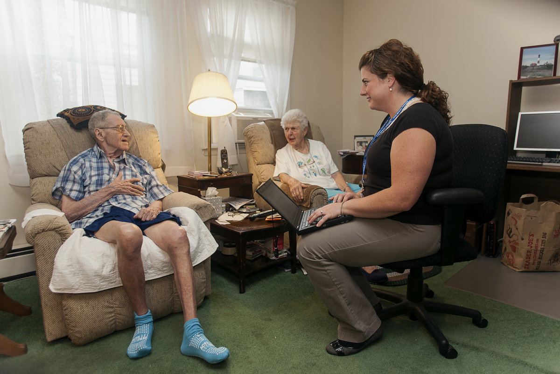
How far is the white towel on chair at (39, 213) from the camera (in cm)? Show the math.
Edges: (21, 226), (64, 213)
Real span across the line of sight ≈ 20.5 cm
Span in the image = √((64 − 21)² + (226 − 213)²) = 45 px
Focal length ≈ 320 px
Depth = focal length × real span ÷ span in the image = 320 × 20.5 ÷ 45 = 145.8 cm
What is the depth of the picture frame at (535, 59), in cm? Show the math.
Edges: (519, 61), (557, 61)
Real span across the line of sight ≈ 28.0 cm
Span in the image = 557 − 519 = 38 px
Depth = focal length × real span ÷ span in the image = 320 × 28.0 ÷ 38 = 235.8 cm
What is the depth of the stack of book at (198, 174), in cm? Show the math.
Edges: (187, 174), (209, 172)
Real span across the line of sight ≈ 16.4 cm
Span in the image = √((209 − 187)² + (174 − 172)²) = 22 px
Depth = focal length × real span ÷ span in the image = 320 × 16.4 ÷ 22 = 238.5 cm
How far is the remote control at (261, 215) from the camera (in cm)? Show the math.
Edges: (249, 218), (275, 211)
Real span across the line of sight ≈ 17.9 cm
Span in the image = √((275 − 249)² + (218 − 211)²) = 27 px
Depth = focal length × real span ÷ span in the image = 320 × 17.9 ÷ 27 = 212.1 cm
